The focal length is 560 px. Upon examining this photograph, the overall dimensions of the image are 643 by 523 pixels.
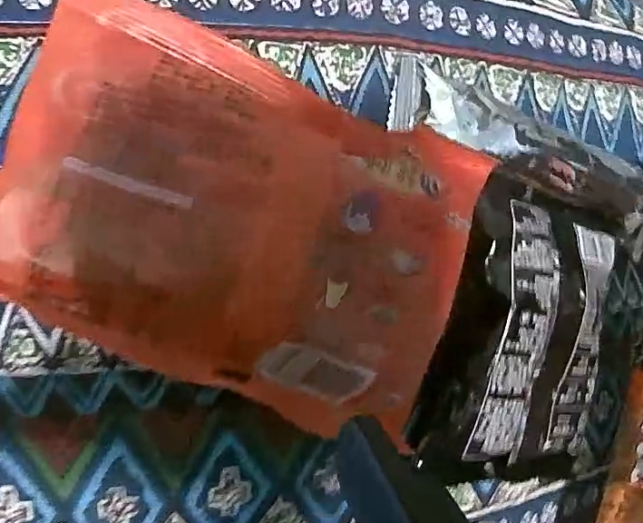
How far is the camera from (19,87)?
14.8 centimetres

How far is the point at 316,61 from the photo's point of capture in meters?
0.189

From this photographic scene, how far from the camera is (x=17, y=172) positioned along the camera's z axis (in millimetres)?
133

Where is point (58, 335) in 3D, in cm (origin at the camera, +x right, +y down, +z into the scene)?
(-7.6, 2.2, 14.9)

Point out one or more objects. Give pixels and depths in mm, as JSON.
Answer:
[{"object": "flat orange snack packet", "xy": [203, 233], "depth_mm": 142}]

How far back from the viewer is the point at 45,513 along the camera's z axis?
0.458ft

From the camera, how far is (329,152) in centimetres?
15.1

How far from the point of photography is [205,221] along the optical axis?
14.2cm

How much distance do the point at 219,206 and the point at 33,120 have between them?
0.191 feet

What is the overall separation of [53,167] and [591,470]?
0.848ft

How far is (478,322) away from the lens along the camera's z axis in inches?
7.06

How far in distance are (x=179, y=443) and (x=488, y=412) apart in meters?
0.104

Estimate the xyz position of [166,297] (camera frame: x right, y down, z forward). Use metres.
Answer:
(-0.040, 0.009, 0.141)

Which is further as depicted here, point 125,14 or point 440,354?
point 440,354

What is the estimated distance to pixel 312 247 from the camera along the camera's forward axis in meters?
0.151

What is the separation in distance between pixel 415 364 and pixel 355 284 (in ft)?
0.112

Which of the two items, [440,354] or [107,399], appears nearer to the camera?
[107,399]
